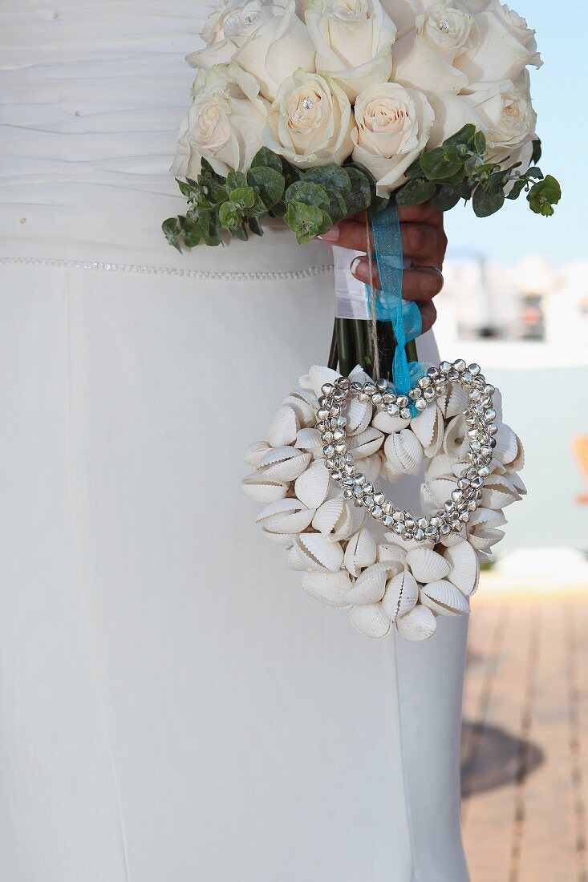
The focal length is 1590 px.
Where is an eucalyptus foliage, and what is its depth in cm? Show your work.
Position in the image: (350, 192)
Endpoints: (163, 224), (554, 178)
Size in the image = √((554 − 163)² + (224 − 178)²) = 394 px
Actual size ≈ 23.0 cm
Distance = focal length × actual size / size in the image = 1590 × 23.0 / 394 = 92.8 cm
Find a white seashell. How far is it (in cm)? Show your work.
Position in the image: (285, 516)
Endpoints: (255, 519), (314, 514)
Size in the image = √((314 − 255)² + (519 − 514)²) = 59 px
Actual size ≈ 3.5 cm
Distance = focal length × actual size / size in the image = 1590 × 3.5 / 59 = 94.3 cm
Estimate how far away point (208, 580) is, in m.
1.056
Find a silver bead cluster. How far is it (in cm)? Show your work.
Position in the image: (403, 409)
Endpoints: (316, 426), (491, 457)
Size in the image = √((491 − 316)² + (457 − 426)²) = 178 px
Actual size ≈ 10.6 cm
Distance = focal length × actual size / size in the image = 1590 × 10.6 / 178 = 94.7 cm
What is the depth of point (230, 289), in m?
1.053
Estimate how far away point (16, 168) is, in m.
1.044
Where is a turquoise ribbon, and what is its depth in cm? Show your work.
Position in the image: (394, 294)
Endpoints: (388, 203), (406, 394)
Size in the image = √((406 − 388)² + (394 − 203)²) = 192 px
Actual size ≈ 11.6 cm
Distance = focal length × actual size / size in the image = 1590 × 11.6 / 192 = 96.1 cm
